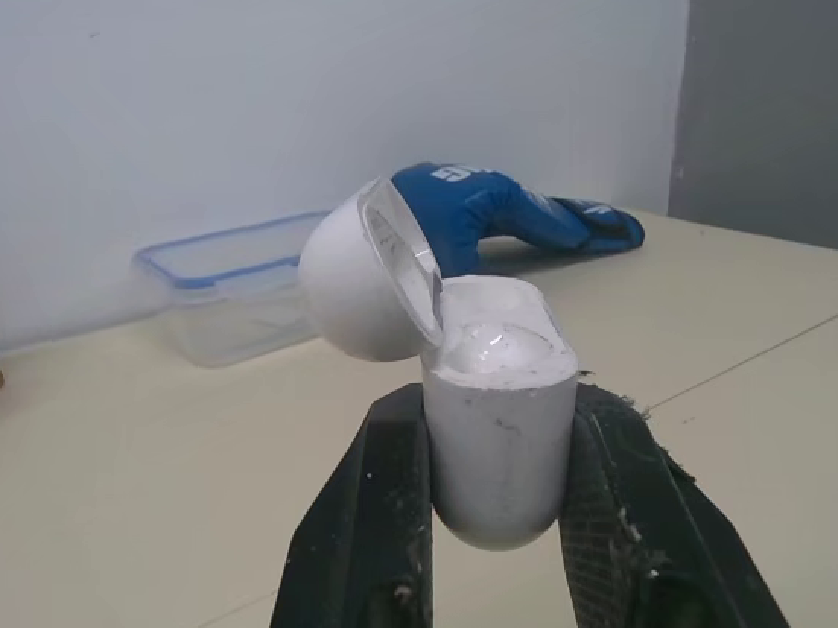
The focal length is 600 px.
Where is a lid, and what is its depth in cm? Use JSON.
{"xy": [368, 266], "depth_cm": 7.0}
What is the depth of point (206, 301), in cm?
43.4
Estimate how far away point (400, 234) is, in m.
0.083
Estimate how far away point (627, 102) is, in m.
0.813
